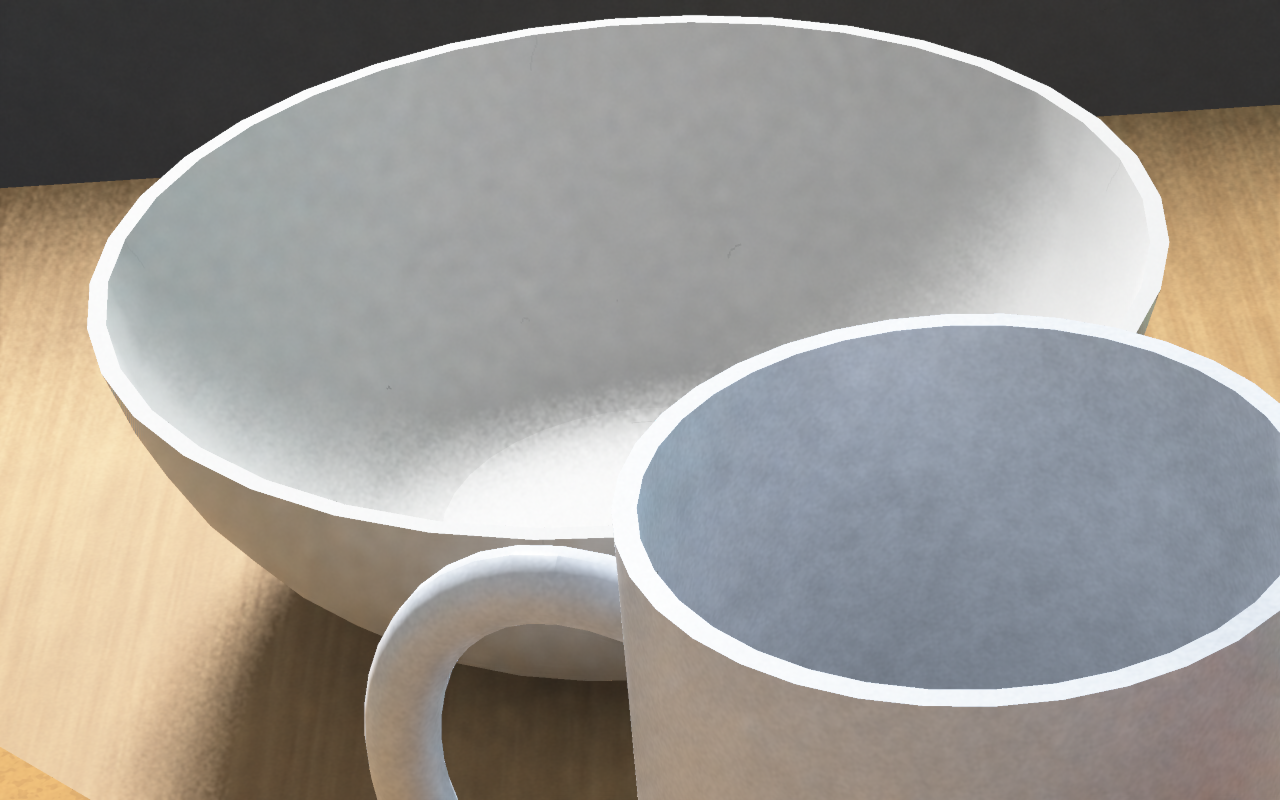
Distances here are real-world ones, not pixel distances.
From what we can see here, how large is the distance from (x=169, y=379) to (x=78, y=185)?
0.162 metres

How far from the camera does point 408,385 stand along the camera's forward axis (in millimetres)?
571

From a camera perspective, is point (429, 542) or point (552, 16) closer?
point (429, 542)

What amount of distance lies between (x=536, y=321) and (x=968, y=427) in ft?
0.600

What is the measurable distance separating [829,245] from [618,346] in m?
0.043

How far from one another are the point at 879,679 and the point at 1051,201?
141 mm

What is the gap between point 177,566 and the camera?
0.547 meters

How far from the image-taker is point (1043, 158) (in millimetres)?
550

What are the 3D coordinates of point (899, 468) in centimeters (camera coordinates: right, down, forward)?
(3.4, 0.9, 41.7)

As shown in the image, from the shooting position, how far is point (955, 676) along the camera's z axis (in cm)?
43.5

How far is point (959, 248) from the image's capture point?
56.4cm

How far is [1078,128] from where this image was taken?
0.541 meters

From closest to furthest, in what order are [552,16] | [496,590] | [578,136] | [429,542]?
[496,590] → [429,542] → [578,136] → [552,16]

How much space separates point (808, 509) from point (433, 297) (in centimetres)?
17.9

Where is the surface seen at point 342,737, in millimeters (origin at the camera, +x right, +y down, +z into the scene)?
(-47, 53, 502)

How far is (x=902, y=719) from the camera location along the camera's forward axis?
13.36 inches

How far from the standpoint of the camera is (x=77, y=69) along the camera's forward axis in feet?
2.583

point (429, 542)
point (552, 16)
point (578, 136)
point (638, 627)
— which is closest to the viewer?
point (638, 627)

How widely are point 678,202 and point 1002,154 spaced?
0.065 metres

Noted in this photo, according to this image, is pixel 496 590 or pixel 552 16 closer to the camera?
pixel 496 590

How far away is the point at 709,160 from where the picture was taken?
0.590m

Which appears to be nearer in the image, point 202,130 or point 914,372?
point 914,372

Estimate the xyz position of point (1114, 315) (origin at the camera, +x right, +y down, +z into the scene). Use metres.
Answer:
(0.077, -0.014, 0.514)
